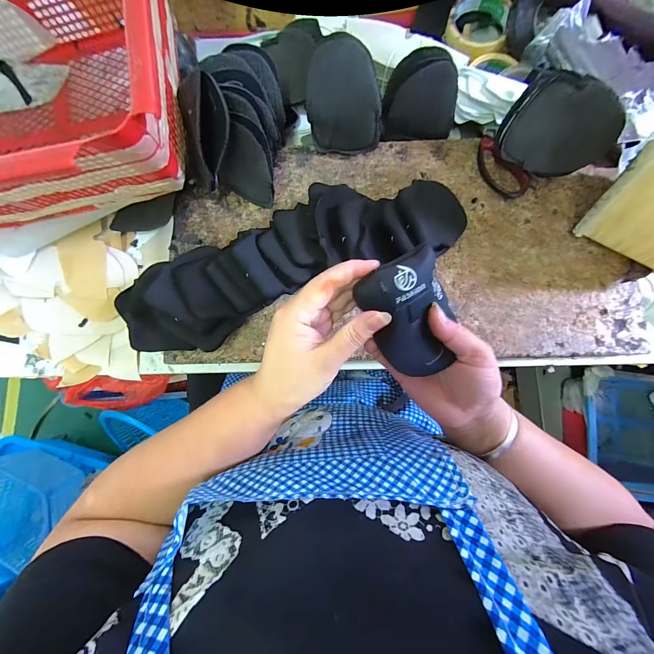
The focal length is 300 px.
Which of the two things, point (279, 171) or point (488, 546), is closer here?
point (488, 546)

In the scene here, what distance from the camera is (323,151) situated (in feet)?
1.316

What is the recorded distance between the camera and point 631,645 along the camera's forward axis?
5.29 inches

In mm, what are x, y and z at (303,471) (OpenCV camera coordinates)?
(-17, 106, 216)

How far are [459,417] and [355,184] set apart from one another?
1.031ft

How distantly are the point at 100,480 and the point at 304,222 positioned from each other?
12.69 inches

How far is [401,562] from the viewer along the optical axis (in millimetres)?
164

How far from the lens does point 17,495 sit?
100.0cm

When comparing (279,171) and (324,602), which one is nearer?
(324,602)

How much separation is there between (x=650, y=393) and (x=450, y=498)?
105.3 centimetres

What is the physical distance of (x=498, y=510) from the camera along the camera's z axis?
191 millimetres

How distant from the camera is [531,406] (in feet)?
2.901

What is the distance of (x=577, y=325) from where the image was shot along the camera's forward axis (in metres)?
0.360

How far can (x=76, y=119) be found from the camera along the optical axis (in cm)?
35.4

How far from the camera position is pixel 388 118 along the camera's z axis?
38.4 centimetres

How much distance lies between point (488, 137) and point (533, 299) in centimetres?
22.2

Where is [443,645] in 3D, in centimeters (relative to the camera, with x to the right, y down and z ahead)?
(5.4, 14.7, 13.6)

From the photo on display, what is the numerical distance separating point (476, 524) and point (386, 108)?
44.2 cm

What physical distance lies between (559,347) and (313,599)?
0.373 m

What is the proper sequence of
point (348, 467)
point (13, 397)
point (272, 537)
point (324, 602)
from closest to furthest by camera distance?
point (324, 602), point (272, 537), point (348, 467), point (13, 397)

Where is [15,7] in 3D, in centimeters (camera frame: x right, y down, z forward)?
(-34.6, -35.4, 32.8)

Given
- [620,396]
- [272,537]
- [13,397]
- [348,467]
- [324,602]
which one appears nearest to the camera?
[324,602]

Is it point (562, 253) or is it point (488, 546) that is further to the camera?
point (562, 253)
